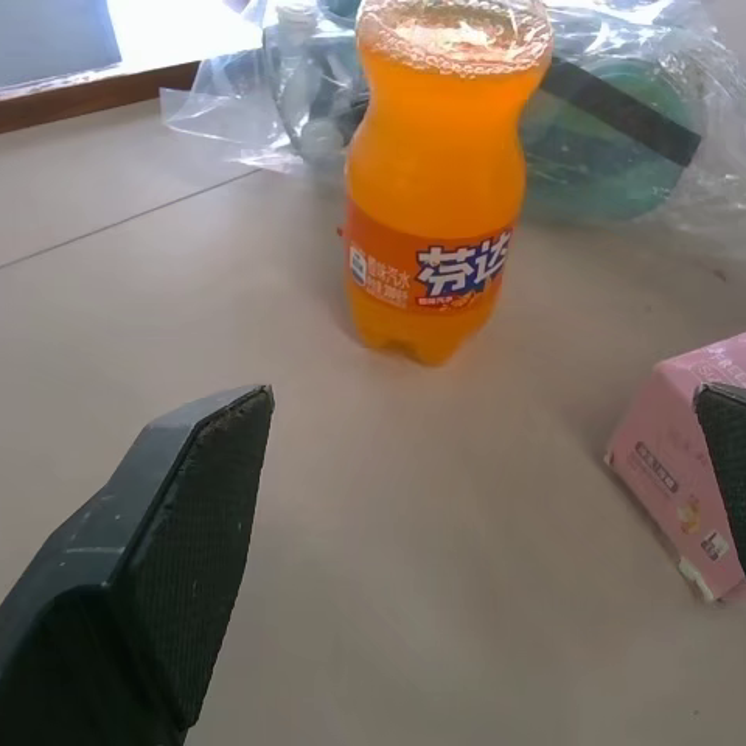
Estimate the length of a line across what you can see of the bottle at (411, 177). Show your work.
Physical span ≈ 5.7 cm
Edges: (346, 172), (524, 186)
Span in pixels = √((524 - 346)² + (186 - 172)²) = 179 px
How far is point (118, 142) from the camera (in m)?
0.288
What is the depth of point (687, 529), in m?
0.180
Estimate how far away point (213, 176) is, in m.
0.278
